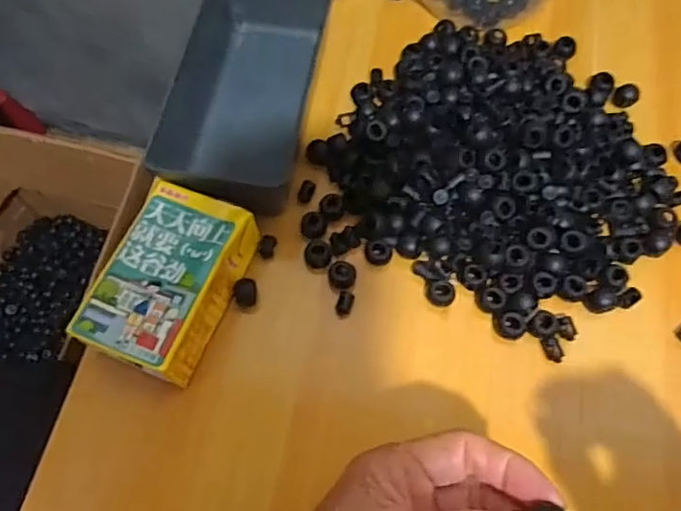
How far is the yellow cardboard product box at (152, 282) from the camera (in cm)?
33.8
